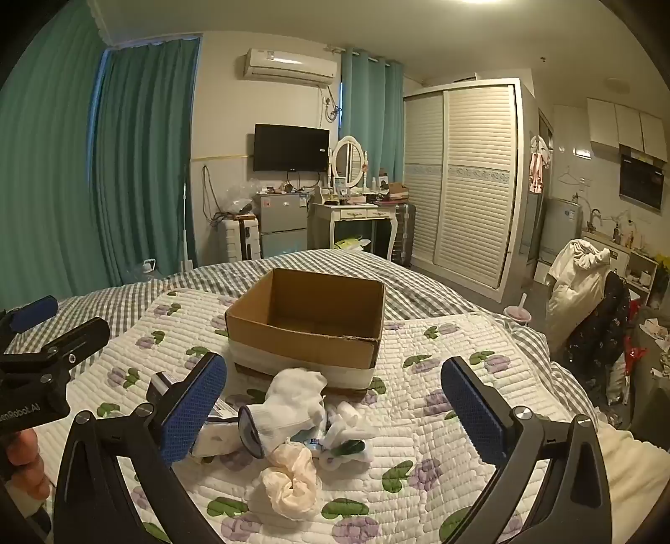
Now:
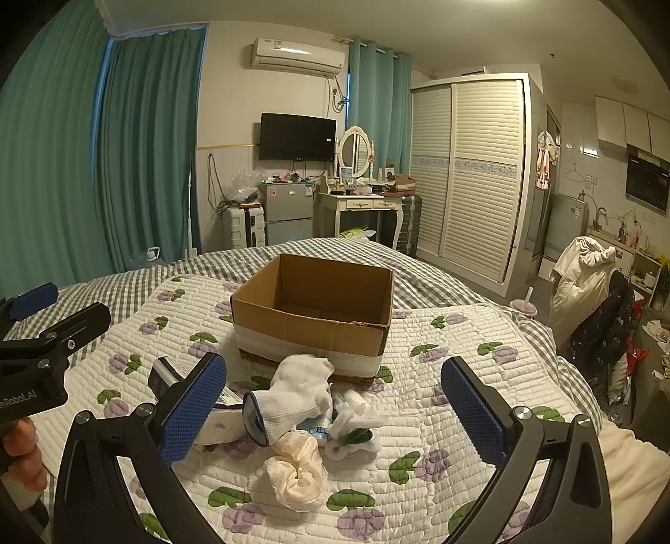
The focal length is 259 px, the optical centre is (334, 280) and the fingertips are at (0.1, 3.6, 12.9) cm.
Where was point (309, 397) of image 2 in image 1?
[302, 410]
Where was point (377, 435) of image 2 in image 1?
[370, 445]
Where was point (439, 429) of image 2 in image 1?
[431, 438]
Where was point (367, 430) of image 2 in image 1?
[359, 441]
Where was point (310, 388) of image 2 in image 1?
[304, 401]
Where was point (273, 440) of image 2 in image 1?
[268, 451]
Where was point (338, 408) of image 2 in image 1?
[331, 420]
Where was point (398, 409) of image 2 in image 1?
[390, 420]
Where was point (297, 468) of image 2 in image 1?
[292, 478]
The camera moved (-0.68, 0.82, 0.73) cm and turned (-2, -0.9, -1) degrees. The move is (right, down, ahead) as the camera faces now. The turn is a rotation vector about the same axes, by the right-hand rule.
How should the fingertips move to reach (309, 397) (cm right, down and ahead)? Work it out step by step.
Match in image 1: (302, 410)
Lens distortion: small
Without the rotation = (302, 410) rotated by (2, 0.9, 1) degrees = (304, 398)
Shift in x = 304 − 309 = -5 px, too small to triangulate
Depth ≈ 25.4 cm
Right of the camera ≈ -2.6 cm
Down from the camera ≈ 12.4 cm
Offset = (right, down, depth) − fingertips = (-2.6, 12.4, 25.4) − (0.1, 3.6, 12.9) = (-2.7, 8.8, 12.5) cm
Would the fingertips close on that exact spot? no
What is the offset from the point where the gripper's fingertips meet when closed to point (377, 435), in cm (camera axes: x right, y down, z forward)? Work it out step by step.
Match in image 1: (370, 445)
Lens distortion: too large to triangulate
Depth ≈ 25.9 cm
Right of the camera ≈ 5.1 cm
Down from the camera ≈ 18.0 cm
Offset = (right, down, depth) − fingertips = (5.1, 18.0, 25.9) − (0.1, 3.6, 12.9) = (5.0, 14.4, 13.0) cm
Would the fingertips close on that exact spot? no
